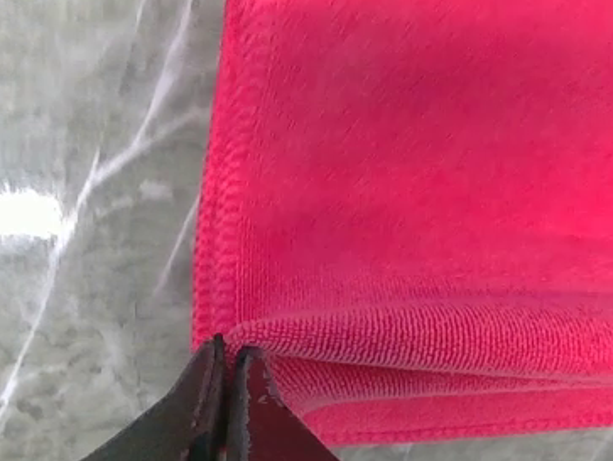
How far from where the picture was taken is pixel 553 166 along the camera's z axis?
7.58 inches

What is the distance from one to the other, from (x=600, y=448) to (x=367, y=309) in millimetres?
139

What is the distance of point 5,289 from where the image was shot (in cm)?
18.2

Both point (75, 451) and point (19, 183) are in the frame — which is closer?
point (19, 183)

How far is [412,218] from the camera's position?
0.187 m

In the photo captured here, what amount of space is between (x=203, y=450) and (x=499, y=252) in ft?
0.423

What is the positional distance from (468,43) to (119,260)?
11.2 cm

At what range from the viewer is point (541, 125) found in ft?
0.621

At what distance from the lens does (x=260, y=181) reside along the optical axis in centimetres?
17.8

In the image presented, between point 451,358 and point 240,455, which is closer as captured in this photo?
point 240,455

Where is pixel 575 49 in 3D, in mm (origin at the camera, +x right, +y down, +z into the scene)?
(71, -48, 185)

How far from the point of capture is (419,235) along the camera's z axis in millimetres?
187

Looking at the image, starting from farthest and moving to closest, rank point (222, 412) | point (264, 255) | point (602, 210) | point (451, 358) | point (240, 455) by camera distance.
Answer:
point (602, 210) → point (264, 255) → point (451, 358) → point (222, 412) → point (240, 455)

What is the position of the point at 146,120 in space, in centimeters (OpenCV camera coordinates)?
(-4.3, -2.9, 17.7)

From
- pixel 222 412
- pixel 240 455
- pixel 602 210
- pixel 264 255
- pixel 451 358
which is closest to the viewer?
pixel 240 455

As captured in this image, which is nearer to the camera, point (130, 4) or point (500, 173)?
point (130, 4)

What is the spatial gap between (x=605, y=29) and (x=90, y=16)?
135mm

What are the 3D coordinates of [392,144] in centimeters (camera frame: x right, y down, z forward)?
(2.3, -2.3, 18.4)

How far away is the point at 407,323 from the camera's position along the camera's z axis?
6.19 inches

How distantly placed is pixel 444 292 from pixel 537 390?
0.154 ft

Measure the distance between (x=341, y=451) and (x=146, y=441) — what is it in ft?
0.487

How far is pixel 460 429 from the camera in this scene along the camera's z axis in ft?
0.665

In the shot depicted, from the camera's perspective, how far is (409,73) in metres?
0.180
